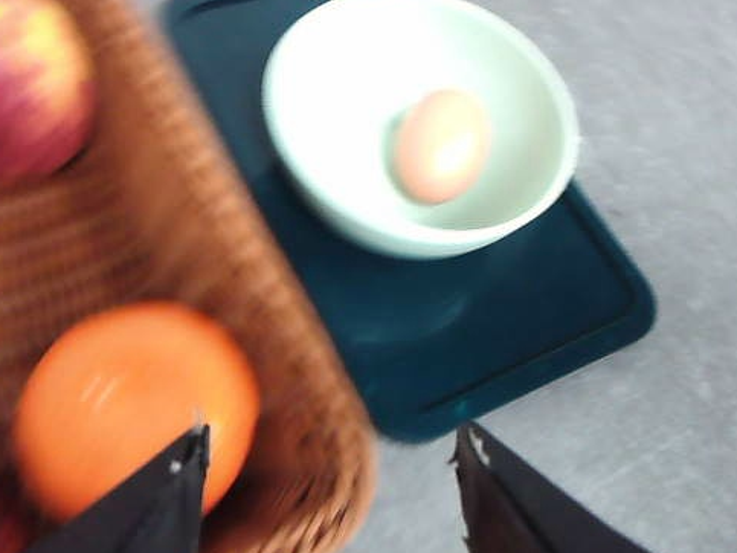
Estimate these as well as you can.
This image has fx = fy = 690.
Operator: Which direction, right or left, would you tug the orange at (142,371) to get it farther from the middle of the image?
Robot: left
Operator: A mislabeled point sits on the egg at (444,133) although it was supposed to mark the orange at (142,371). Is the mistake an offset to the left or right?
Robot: right
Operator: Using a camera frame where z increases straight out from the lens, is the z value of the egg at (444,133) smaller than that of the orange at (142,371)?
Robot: no
